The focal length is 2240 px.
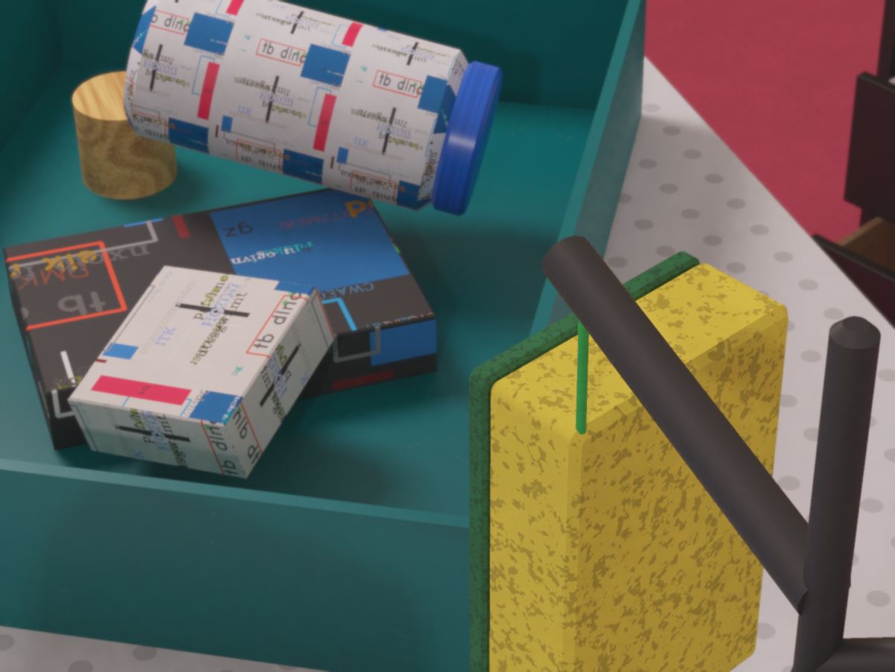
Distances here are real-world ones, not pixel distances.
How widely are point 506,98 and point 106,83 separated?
197 mm

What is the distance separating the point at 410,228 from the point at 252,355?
0.192 metres

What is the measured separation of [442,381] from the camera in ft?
3.005

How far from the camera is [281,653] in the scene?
0.786 metres

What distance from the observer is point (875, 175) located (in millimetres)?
2087

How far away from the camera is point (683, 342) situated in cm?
50.6

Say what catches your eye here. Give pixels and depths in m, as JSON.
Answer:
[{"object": "box", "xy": [203, 370], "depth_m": 0.833}, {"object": "jar", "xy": [313, 98], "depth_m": 0.929}]

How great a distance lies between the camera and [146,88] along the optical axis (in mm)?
937

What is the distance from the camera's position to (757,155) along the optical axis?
252.3cm

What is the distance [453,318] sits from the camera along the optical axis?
3.122ft

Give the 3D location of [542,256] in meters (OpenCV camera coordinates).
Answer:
(0.042, -0.035, 0.989)

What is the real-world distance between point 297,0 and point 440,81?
0.180m

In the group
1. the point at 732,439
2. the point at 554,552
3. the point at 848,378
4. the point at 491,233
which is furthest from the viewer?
the point at 491,233

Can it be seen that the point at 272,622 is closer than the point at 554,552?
No

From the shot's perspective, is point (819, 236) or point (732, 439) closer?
point (732, 439)

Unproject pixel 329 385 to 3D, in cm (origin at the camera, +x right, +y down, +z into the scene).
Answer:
(-4.8, 2.0, 90.7)

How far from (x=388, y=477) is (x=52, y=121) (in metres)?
0.321

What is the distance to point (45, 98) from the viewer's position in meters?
1.106
